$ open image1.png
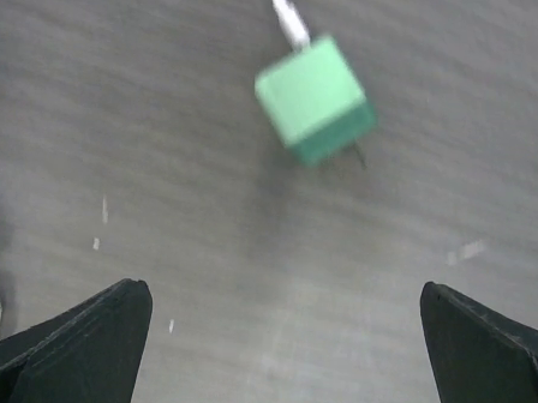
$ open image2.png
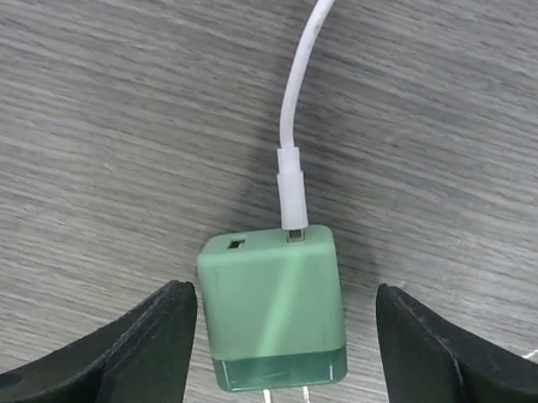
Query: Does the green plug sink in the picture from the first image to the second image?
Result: yes
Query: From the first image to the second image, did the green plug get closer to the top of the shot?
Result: no
